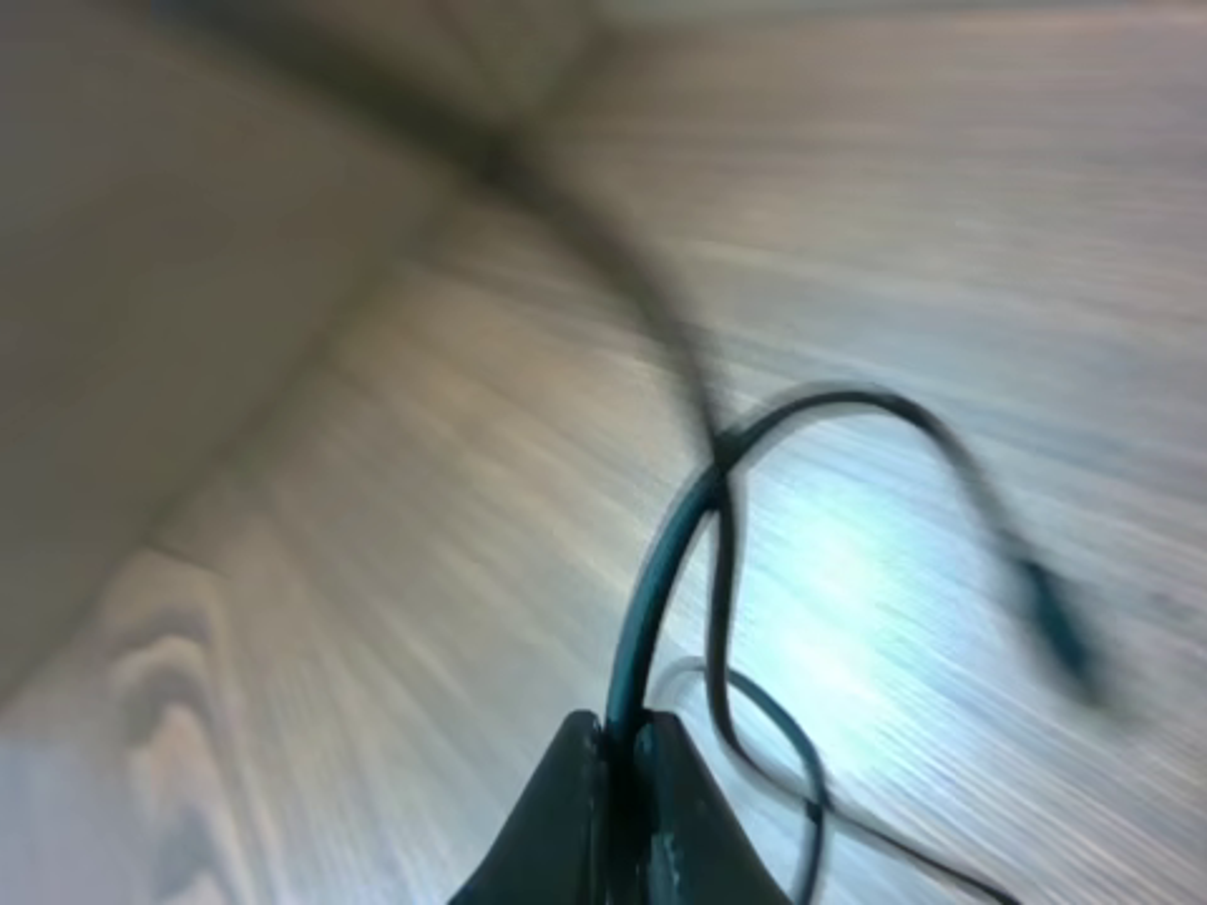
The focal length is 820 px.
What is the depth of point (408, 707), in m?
0.396
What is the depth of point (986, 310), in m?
0.344
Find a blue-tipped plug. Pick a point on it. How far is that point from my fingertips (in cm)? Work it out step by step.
Where the fingertips would meet: pixel (623, 750), depth ~ 9.5 cm
Blue-tipped plug: pixel (1062, 629), depth ~ 25.9 cm
Ahead = object depth - fingertip depth = 25.9 - 9.5 = 16.4 cm
Right of the fingertips ~ 14.0 cm
Down from the fingertips ~ 2.2 cm
Straight-line distance = sqrt(ahead**2 + right**2 + down**2) = sqrt(16.4**2 + 14.0**2 + 2.2**2) = 21.7 cm
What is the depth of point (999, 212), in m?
0.371
